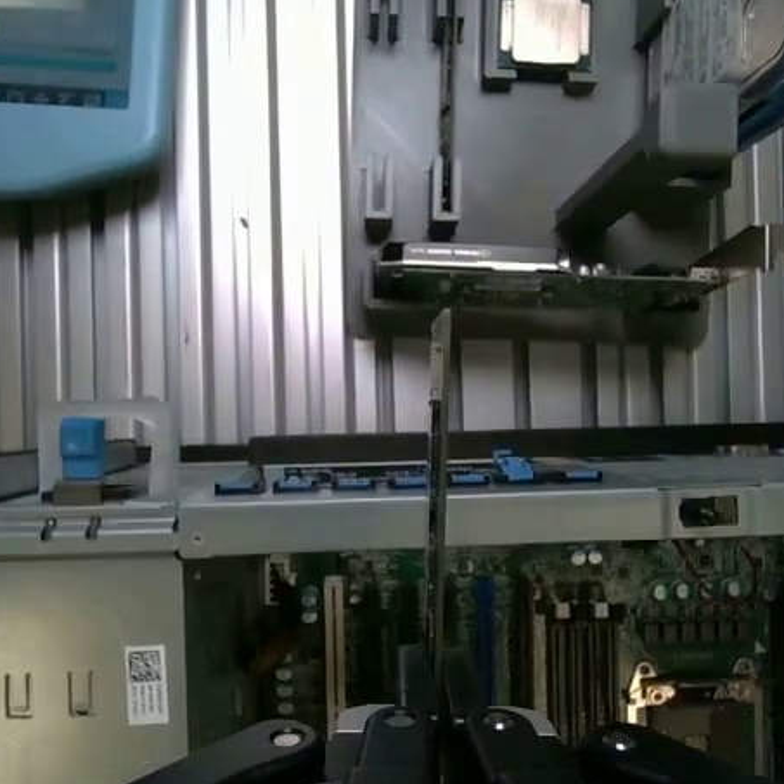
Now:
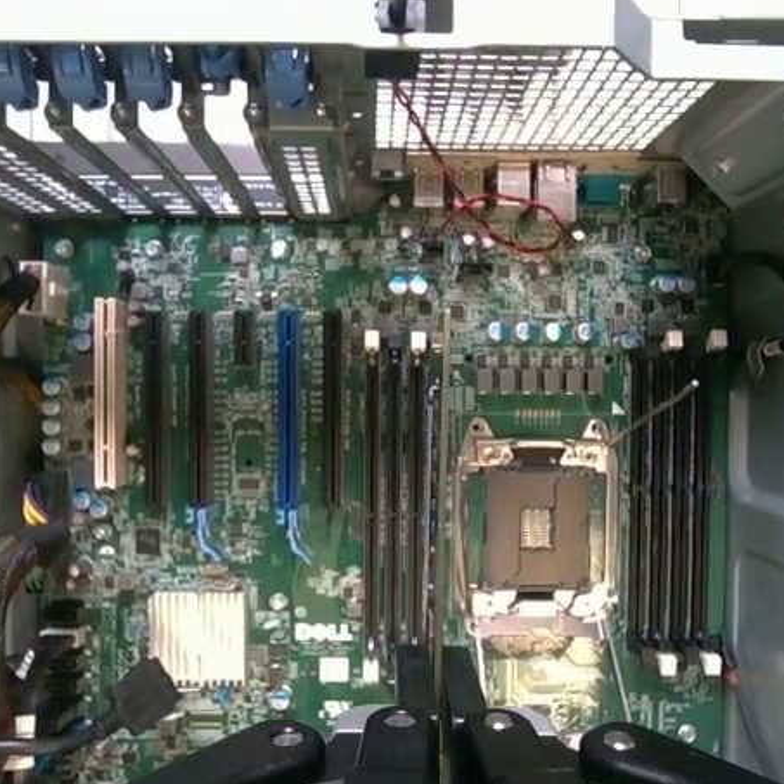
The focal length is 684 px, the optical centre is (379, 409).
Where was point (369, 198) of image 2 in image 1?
hidden
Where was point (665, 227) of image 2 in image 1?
out of view
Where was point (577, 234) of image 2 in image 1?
hidden
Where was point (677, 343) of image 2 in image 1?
out of view
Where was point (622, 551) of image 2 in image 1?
[767, 768]
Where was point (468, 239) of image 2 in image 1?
hidden
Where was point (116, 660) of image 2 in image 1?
out of view
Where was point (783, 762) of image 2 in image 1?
out of view
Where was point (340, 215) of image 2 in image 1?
hidden
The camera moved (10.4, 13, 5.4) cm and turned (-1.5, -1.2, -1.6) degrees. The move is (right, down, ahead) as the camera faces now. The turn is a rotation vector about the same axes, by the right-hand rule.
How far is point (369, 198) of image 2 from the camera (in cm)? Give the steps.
Same point in image 1: hidden, so can't triangulate
Estimated depth ≈ 31.9 cm
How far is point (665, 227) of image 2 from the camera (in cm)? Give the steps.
Same point in image 1: out of view, so can't triangulate
Estimated depth ≈ 32.1 cm
